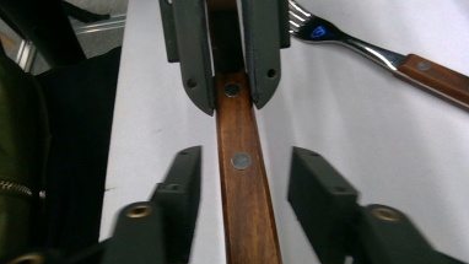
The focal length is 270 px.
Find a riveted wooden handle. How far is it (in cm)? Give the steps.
Position in the image: (456, 87)
Edges: (438, 94), (450, 68)
Apparent span = √((450 - 438)² + (94 - 68)²) = 29 px
Physical span ≈ 1.6 cm
Distance from the camera = focal length × physical span / apparent span = 270 × 1.6 / 29 = 14.9 cm
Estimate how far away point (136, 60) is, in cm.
19.3
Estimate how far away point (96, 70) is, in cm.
26.6
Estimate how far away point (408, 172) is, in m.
0.14
